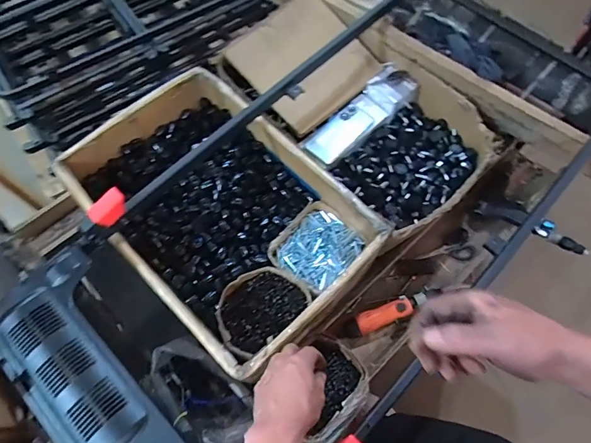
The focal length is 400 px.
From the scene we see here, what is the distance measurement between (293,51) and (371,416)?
29.93 inches

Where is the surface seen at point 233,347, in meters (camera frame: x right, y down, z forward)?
(-0.106, 0.215, 0.687)

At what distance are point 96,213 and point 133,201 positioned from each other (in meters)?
0.057

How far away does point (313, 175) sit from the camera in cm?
75.0

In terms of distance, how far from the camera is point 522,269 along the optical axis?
4.161ft

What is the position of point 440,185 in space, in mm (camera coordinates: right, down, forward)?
(306, -75, 853)

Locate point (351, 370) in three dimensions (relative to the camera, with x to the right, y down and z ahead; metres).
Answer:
(0.102, 0.273, 0.735)

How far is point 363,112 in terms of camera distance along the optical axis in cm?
90.2

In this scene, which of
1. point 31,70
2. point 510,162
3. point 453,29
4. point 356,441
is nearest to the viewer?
point 356,441

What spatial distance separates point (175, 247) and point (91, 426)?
357 mm

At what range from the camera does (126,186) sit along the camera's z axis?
2.668 ft

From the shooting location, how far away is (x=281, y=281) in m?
0.754

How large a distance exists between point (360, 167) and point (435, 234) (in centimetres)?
30.3

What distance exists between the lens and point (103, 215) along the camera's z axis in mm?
605

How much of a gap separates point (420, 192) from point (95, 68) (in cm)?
139.9

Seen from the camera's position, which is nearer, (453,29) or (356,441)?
(356,441)

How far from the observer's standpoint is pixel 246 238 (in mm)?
818

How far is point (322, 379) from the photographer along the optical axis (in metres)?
0.562

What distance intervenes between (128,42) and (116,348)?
49.47 inches

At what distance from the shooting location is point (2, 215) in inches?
44.03

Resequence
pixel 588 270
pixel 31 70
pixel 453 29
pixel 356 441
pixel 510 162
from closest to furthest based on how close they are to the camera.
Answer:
pixel 356 441, pixel 453 29, pixel 510 162, pixel 588 270, pixel 31 70

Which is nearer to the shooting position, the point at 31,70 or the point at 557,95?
the point at 557,95
